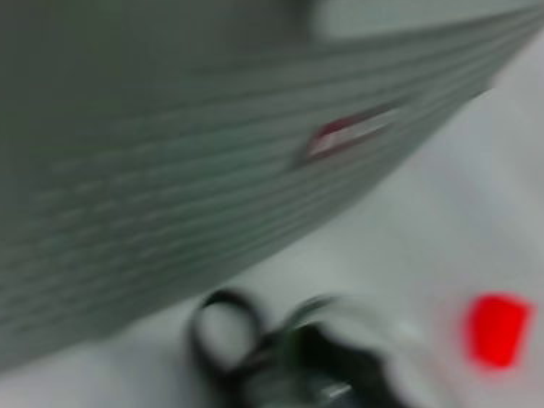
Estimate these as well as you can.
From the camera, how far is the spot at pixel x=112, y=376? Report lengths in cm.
28.1 cm
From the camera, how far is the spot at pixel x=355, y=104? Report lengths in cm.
24.5 cm
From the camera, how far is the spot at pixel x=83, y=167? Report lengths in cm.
17.2 cm
